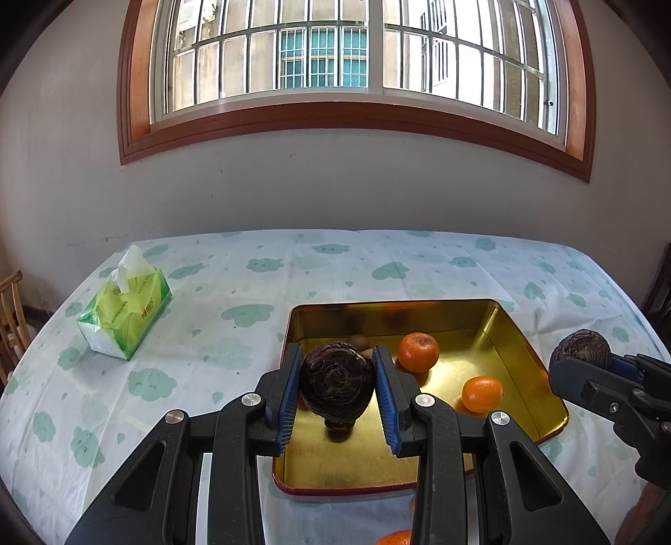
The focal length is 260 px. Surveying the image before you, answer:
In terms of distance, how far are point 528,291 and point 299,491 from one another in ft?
1.47

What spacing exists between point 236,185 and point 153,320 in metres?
0.43

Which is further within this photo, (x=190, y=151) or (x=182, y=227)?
(x=182, y=227)

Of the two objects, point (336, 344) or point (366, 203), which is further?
point (366, 203)

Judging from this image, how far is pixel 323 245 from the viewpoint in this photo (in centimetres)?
48.1

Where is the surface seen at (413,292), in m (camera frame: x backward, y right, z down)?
(-0.362, 0.110, 0.012)

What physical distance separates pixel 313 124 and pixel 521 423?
0.65 m

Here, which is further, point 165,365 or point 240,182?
point 240,182

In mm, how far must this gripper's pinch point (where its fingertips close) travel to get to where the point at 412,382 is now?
49

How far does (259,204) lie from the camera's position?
2.052ft

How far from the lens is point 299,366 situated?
0.345 feet

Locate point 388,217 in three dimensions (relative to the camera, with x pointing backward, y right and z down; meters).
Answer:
(-0.642, 0.132, -0.171)

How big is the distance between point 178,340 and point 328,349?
25.4 centimetres

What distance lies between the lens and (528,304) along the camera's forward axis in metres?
0.33

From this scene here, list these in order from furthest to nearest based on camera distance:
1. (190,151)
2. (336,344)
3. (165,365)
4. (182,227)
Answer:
1. (182,227)
2. (190,151)
3. (165,365)
4. (336,344)

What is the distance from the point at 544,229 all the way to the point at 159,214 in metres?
1.22

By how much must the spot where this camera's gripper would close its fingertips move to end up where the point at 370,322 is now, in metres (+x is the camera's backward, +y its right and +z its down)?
(-0.141, 0.035, 0.006)

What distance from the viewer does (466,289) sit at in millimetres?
368

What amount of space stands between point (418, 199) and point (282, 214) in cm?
35.0

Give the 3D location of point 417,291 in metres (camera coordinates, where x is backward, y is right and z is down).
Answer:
(-0.364, 0.118, 0.010)

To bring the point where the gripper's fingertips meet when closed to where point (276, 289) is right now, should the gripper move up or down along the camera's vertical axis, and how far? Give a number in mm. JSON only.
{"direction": "up", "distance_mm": 27}

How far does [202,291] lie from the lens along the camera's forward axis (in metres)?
0.35

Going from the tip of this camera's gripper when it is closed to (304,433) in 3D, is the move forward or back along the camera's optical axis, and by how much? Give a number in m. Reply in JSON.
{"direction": "forward", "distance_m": 0.058}

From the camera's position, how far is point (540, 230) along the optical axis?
0.64 meters

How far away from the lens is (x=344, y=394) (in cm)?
10.0

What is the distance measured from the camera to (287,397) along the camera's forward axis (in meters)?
0.08

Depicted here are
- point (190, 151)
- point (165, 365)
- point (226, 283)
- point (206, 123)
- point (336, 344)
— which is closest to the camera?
point (336, 344)
